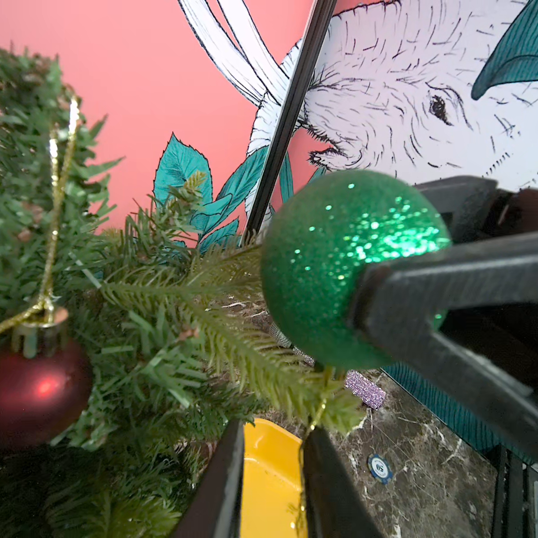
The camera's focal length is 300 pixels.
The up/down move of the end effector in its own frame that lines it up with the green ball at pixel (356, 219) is 7 centimeters up.
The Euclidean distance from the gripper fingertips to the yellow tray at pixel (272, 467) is 36 centimeters.
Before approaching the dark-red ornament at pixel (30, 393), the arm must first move 6 centimeters left and 3 centimeters up.
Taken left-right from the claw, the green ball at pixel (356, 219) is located 2 centimeters right.
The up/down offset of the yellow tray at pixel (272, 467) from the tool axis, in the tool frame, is 32 centimeters down.
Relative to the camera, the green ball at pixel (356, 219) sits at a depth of 7 centimeters.
